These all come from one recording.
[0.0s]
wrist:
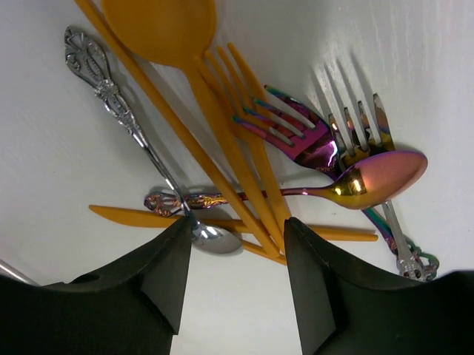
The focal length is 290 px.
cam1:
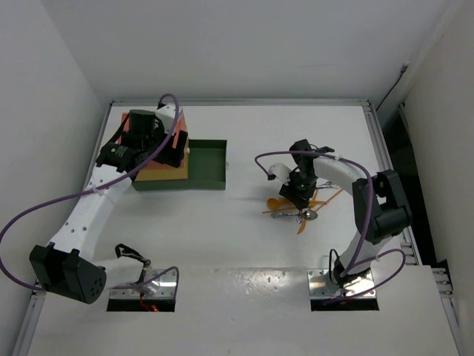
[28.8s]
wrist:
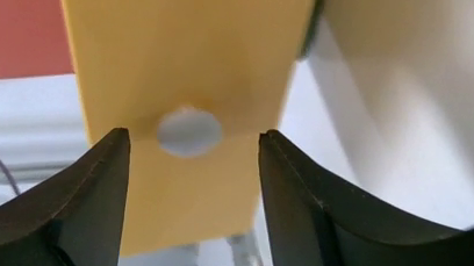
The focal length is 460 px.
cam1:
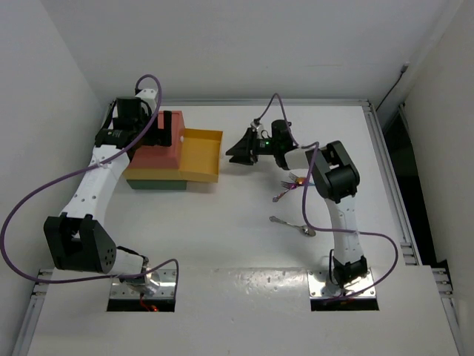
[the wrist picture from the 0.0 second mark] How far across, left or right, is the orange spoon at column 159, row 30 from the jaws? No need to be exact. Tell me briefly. Something like 3 centimeters left.
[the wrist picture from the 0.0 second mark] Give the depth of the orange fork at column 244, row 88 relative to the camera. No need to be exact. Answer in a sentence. It's 13 centimeters away.
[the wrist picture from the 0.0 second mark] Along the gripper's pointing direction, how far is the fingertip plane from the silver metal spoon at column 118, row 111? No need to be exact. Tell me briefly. Around 4 centimeters to go.
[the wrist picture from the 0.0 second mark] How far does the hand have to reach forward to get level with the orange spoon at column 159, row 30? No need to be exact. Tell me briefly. About 4 centimeters.
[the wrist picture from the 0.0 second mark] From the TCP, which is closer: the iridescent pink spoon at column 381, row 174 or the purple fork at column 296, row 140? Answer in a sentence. The purple fork sits closer.
